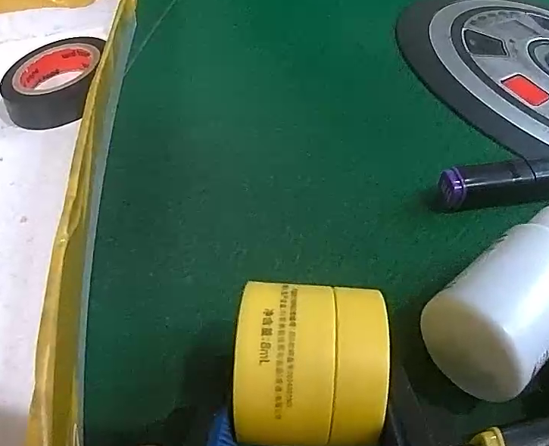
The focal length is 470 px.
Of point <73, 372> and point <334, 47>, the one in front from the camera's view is point <73, 372>.
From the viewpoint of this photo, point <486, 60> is 9.1 inches away.
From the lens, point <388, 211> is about 6.4 inches away.
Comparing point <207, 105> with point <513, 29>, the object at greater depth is point <513, 29>.
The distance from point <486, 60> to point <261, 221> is 6.6 inches.
